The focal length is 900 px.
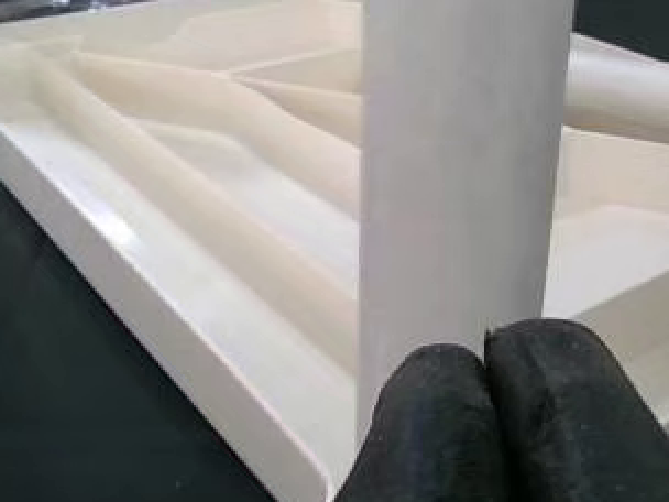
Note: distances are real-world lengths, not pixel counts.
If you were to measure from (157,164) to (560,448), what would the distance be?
0.339m

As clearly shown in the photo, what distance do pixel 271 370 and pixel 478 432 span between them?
0.719 feet

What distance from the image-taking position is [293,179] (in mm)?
404

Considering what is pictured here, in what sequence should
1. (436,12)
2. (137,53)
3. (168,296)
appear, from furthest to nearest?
1. (137,53)
2. (168,296)
3. (436,12)

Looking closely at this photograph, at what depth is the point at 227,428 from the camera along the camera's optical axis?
0.263 m

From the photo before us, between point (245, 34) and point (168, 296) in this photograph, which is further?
point (245, 34)

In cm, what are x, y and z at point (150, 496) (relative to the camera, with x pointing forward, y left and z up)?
(25.5, 5.0, -6.8)

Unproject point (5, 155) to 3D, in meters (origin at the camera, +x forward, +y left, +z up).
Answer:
(0.407, 0.140, 0.041)

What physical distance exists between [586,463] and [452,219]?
7.5 centimetres

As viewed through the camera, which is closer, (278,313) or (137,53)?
(278,313)

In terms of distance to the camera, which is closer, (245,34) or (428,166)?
(428,166)

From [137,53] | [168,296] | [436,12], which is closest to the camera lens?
[436,12]

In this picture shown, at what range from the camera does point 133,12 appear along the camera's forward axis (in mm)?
543

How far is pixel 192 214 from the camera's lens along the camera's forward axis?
0.363 meters

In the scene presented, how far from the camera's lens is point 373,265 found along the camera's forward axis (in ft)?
0.498

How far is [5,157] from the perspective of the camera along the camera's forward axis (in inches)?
16.01

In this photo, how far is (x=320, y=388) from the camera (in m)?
0.279

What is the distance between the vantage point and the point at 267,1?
1.911 feet

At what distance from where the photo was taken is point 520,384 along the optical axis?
0.080m

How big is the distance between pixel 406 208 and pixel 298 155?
0.875 ft

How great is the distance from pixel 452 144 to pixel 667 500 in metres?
0.080

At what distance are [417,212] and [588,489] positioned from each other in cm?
8.1

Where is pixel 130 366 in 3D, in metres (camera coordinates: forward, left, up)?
(0.306, 0.066, -0.038)
